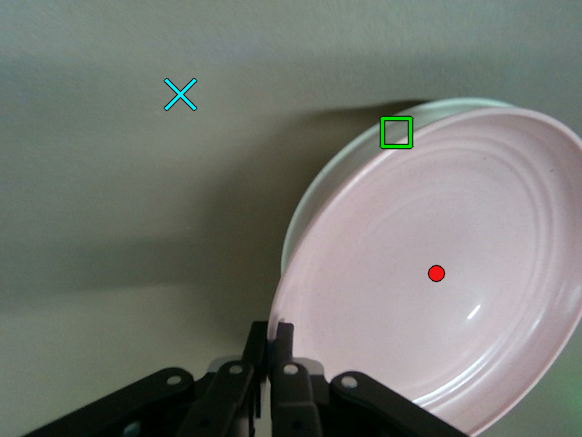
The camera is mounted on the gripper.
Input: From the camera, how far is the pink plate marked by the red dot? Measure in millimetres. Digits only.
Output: 174
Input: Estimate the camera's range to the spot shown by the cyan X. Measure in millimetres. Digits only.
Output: 181
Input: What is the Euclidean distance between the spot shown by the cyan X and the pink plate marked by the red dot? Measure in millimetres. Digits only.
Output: 159
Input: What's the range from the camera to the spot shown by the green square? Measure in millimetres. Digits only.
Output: 164
